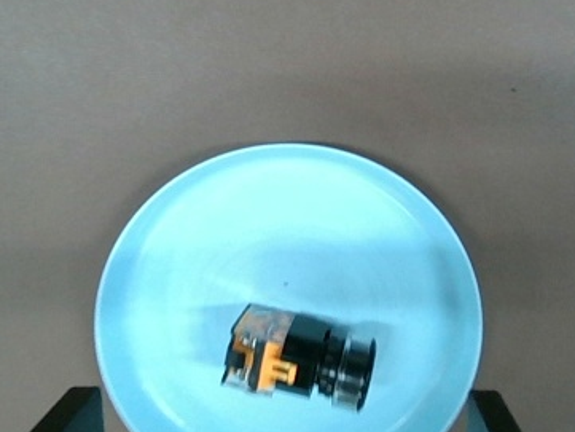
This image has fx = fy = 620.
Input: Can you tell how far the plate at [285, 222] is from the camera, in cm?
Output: 30
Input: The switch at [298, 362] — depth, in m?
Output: 0.28
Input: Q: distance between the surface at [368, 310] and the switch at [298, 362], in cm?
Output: 5
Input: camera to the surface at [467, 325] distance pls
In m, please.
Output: 0.30
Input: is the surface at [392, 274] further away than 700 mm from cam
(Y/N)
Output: N.
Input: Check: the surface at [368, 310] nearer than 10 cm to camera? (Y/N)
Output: N.
